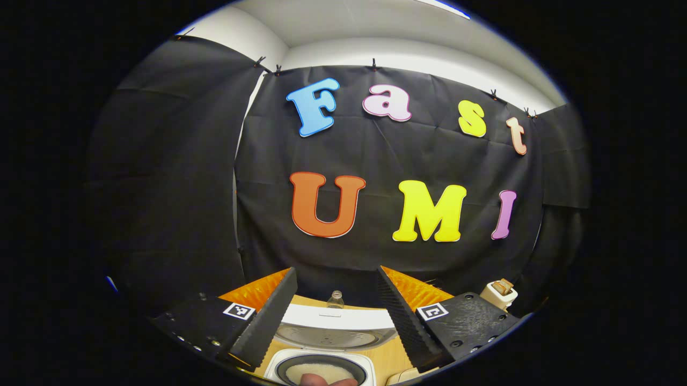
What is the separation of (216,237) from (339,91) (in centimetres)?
97.5

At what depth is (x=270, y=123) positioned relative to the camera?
72.2 centimetres

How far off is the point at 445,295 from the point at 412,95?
894 mm

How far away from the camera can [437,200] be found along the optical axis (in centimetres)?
65.1

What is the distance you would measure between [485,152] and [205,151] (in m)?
1.280

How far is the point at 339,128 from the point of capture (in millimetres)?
706

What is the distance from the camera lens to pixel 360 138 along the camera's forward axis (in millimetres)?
689

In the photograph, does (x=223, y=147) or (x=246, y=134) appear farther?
(x=246, y=134)

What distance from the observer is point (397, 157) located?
2.196 feet

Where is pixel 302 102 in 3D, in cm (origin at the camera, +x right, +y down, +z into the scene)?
(-19.8, -53.0, 71.8)

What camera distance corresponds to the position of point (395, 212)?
0.666 meters

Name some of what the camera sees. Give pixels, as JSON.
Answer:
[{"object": "pale ceiling", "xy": [375, 32]}]

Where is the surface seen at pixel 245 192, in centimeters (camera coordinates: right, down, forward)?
(-45.6, -1.7, 71.2)

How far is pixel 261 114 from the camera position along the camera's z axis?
2.353 feet

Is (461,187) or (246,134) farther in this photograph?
(246,134)

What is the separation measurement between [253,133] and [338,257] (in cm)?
77.3

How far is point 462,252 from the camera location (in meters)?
0.616
